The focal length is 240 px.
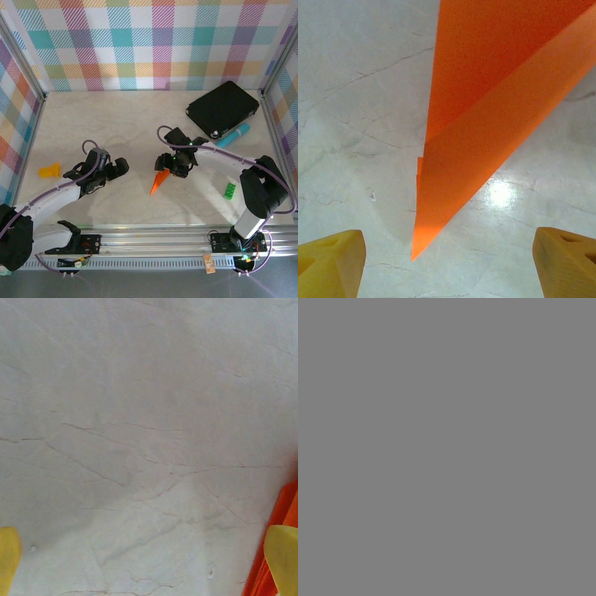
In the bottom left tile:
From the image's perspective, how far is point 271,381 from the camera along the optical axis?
0.24 meters

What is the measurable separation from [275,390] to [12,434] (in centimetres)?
23.6

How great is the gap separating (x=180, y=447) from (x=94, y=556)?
0.10m

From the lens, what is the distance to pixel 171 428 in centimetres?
18.2

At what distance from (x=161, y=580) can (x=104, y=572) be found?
0.147 feet

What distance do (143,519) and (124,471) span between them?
3.6 centimetres

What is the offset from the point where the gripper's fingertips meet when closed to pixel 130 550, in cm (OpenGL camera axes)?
(-1.0, -3.4, -6.9)

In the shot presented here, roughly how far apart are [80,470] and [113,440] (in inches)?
1.13

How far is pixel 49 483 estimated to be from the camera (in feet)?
0.46

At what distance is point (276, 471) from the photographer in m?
0.24

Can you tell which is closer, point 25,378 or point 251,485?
point 25,378

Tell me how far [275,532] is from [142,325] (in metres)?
0.15

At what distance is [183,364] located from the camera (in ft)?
0.62

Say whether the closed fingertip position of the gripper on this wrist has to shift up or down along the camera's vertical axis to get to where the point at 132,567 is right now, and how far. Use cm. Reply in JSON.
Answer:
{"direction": "down", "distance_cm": 4.5}

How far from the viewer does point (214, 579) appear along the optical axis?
0.20 meters

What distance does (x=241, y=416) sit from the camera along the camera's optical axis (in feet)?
0.72

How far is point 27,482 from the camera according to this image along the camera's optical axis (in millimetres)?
133

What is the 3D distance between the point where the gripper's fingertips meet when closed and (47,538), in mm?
73

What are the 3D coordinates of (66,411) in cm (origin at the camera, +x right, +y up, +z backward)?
(-5.0, 2.1, -14.5)

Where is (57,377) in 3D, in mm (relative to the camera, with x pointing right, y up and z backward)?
(-55, 42, -144)

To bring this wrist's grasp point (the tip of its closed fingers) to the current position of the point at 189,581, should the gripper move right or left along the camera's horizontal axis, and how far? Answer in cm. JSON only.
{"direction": "right", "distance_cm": 3.3}

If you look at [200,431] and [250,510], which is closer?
[200,431]

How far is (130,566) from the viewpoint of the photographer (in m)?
0.16

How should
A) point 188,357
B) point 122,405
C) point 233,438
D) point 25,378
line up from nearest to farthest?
point 25,378, point 122,405, point 188,357, point 233,438

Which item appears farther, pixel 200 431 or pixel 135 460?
pixel 200 431

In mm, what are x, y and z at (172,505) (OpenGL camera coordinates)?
(17, -43, -180)

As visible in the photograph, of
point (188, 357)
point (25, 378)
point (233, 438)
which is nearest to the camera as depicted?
point (25, 378)
